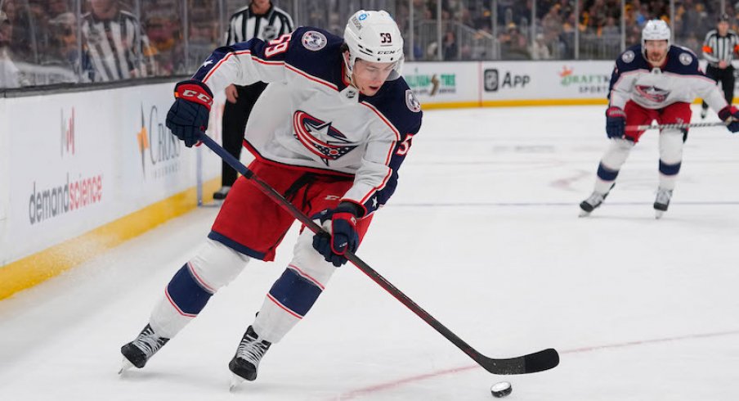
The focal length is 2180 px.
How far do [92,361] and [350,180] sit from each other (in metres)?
0.86

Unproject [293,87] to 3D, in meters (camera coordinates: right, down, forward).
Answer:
(-0.19, -0.28, 5.44)

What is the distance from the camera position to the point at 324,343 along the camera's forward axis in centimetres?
636

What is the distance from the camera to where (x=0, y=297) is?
7.38 meters

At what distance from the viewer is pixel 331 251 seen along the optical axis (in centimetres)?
511

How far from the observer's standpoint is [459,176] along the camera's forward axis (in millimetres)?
15461

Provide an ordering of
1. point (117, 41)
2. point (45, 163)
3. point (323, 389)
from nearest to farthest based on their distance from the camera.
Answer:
point (323, 389) → point (45, 163) → point (117, 41)

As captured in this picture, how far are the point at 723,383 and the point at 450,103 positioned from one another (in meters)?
25.0

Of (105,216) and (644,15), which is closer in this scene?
(105,216)

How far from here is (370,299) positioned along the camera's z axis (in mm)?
7562

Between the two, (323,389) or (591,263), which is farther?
(591,263)

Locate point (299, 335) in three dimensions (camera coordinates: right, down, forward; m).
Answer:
(-0.21, 0.40, 6.54)

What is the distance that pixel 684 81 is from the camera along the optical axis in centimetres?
1123

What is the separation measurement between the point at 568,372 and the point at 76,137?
354cm

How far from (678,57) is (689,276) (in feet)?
9.84

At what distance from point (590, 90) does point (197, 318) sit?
979 inches

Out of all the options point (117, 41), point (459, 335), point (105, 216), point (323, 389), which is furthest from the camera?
point (117, 41)

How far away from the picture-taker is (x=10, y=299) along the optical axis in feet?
24.4

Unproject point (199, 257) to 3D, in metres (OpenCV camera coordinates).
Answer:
(-0.42, 0.14, 5.39)

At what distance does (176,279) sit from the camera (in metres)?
5.43

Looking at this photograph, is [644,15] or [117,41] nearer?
[117,41]

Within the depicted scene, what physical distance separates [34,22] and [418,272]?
1.85m

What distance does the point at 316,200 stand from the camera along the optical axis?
5582 mm
